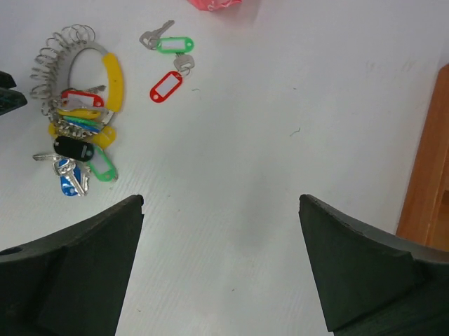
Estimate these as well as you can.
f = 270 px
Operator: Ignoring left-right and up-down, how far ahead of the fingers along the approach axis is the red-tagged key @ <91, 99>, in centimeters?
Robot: about 19.8 cm
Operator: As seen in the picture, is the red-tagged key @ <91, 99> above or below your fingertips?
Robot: above
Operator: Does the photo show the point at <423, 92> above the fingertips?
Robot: yes
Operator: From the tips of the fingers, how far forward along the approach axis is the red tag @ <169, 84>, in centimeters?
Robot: about 21.6 cm
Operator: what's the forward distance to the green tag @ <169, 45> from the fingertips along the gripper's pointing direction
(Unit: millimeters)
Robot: about 264 mm
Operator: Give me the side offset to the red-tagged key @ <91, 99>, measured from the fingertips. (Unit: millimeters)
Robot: 162 mm left
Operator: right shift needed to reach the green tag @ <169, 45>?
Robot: no
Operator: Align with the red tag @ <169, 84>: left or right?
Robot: left
